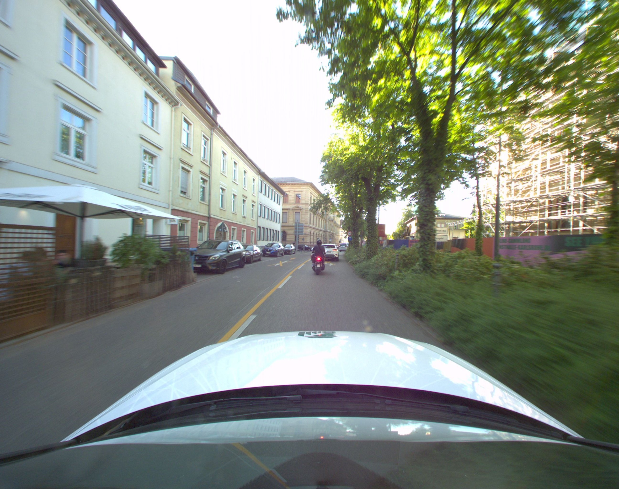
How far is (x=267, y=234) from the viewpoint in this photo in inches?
1490

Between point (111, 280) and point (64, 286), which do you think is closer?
point (64, 286)

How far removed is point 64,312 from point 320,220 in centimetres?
6844

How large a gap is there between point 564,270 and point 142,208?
10.4m

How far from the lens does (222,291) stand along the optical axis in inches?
291

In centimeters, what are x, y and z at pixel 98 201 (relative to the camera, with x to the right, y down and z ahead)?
(-505, -97, 543)

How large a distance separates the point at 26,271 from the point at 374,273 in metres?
8.42

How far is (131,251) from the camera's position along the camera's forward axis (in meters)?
5.99

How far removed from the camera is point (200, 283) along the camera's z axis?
8855 millimetres

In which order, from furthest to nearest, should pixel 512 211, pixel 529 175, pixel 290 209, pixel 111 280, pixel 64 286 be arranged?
pixel 290 209 > pixel 512 211 > pixel 529 175 > pixel 111 280 > pixel 64 286

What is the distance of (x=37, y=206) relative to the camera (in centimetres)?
660

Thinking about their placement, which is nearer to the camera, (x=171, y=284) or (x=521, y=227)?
(x=171, y=284)

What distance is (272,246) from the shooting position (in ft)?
85.7

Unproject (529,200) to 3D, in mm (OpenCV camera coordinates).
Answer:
(20604, -3986, 22157)

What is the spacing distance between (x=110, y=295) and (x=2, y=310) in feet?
5.99

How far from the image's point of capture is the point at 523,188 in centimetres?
2231

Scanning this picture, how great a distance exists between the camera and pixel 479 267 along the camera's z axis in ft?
21.9

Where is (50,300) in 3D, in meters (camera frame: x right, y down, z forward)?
(-4.79, 1.04, 4.21)

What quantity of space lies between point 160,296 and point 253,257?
10.8m

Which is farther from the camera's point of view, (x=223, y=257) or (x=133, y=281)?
(x=223, y=257)

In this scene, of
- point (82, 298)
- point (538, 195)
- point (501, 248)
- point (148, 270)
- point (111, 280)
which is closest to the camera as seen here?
point (82, 298)

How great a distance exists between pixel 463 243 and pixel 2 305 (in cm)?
1959

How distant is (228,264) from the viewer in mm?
12449
